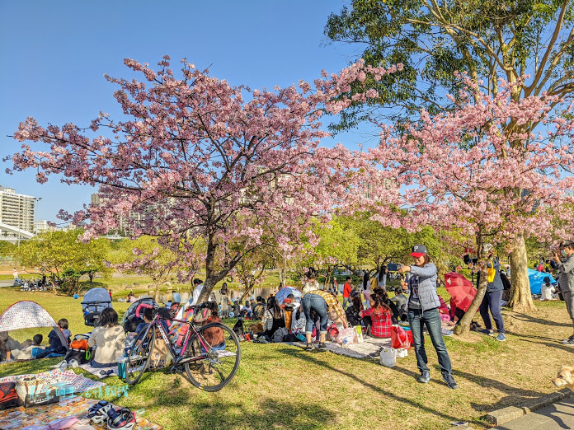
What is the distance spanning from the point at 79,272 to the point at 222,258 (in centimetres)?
3208

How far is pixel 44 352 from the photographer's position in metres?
9.05

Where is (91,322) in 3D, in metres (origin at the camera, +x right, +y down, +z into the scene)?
(-6.14, 3.38, 12.49)

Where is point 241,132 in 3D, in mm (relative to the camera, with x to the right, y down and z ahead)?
(-882, -1597, 7676)

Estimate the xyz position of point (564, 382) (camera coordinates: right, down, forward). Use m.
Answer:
(3.11, 1.88, 4.46)

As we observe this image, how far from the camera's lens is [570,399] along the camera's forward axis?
18.9 feet

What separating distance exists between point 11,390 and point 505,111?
13.3 metres

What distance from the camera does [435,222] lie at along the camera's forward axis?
1131 centimetres

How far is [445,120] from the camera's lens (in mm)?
12164

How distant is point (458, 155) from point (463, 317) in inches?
169

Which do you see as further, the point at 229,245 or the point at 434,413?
the point at 229,245

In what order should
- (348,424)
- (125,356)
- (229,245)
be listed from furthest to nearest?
(229,245), (125,356), (348,424)

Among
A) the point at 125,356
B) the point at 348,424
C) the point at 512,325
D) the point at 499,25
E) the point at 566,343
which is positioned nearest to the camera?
the point at 348,424

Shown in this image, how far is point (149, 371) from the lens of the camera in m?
5.86

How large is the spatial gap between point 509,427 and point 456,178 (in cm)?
704

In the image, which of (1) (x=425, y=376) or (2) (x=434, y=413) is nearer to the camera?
(2) (x=434, y=413)

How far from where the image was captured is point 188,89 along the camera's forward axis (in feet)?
22.9

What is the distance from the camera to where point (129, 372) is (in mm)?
5707

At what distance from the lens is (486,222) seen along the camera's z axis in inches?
368

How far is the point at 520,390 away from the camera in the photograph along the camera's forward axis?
6.05 meters

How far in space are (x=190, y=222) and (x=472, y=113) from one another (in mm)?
8524

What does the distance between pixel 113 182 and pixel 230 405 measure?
454 cm

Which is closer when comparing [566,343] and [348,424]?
[348,424]
